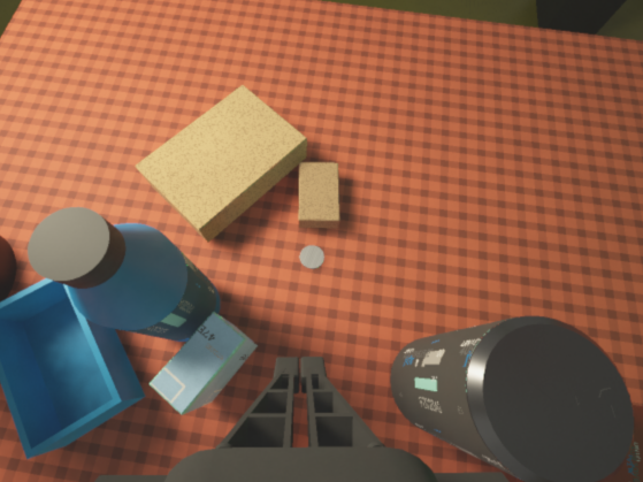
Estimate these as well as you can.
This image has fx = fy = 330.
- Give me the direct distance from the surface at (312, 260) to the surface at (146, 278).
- 6 inches
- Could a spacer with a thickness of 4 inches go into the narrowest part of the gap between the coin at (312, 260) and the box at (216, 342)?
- no
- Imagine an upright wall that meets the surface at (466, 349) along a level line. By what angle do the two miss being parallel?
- 0°
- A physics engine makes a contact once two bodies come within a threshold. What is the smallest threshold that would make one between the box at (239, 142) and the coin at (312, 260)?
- 2 inches
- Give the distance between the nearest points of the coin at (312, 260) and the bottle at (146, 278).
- 3 inches
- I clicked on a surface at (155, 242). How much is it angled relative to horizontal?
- 63°
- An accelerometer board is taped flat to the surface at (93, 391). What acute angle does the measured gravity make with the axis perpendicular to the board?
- 0°
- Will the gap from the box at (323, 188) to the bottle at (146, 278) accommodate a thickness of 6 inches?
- no
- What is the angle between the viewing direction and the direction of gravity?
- 21°
